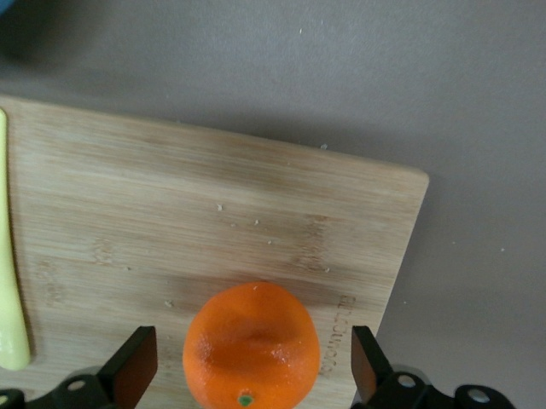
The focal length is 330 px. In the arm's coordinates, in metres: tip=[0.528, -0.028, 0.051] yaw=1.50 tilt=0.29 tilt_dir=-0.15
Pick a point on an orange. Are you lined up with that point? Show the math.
Orange: pixel (251, 355)
Where the gripper would land: (255, 329)
Offset right in the picture: about -0.002 m
Offset up in the picture: about -0.009 m
Picture right, in the arm's axes = (cos(yaw), sin(yaw)) = (cos(1.50), sin(1.50)) = (0.071, 0.997)
Picture up, in the arm's axes = (-sin(yaw), cos(yaw)) = (-0.997, 0.071)
Move = offset right * picture right + offset up * picture up = -0.002 * (0.071, 0.997) + (-0.009) * (-0.997, 0.071) = (0.009, -0.003) m
Target = tip + move = (0.528, -0.028) + (0.009, -0.003) = (0.537, -0.031) m
Distance to move = sqrt(0.009^2 + (-0.003)^2) = 0.009 m
Lined up (within 0.02 m)? 0.009 < 0.02, so yes
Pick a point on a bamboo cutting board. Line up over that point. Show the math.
Bamboo cutting board: pixel (142, 216)
Where the gripper would land: (255, 329)
Offset right in the picture: about -0.068 m
Offset up in the picture: about 0.044 m
Picture right, in the arm's axes = (cos(yaw), sin(yaw)) = (cos(1.50), sin(1.50)) = (0.071, 0.997)
Picture up, in the arm's axes = (-sin(yaw), cos(yaw)) = (-0.997, 0.071)
Move = offset right * picture right + offset up * picture up = -0.068 * (0.071, 0.997) + 0.044 * (-0.997, 0.071) = (-0.049, -0.065) m
Target = tip + move = (0.528, -0.028) + (-0.049, -0.065) = (0.479, -0.093) m
Distance to move = sqrt((-0.049)^2 + (-0.065)^2) = 0.081 m
Lined up to begin with (within 0.02 m)? 0.081 >= 0.02, so no
